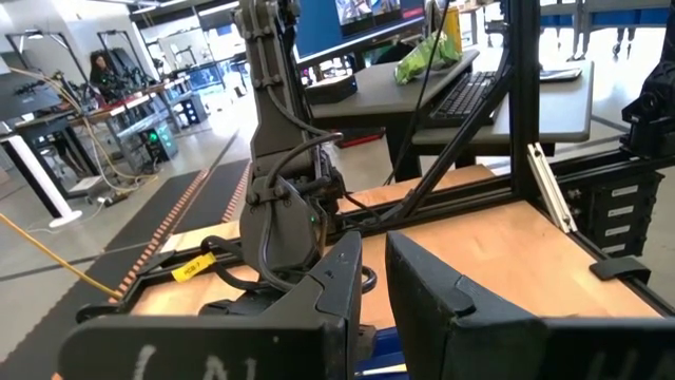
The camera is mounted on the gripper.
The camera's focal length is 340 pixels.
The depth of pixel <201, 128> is 5373 millimetres.
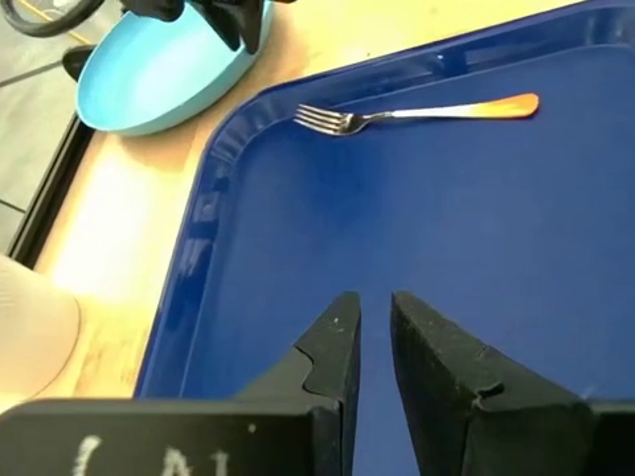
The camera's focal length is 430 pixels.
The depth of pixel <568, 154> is 247 millimetres.
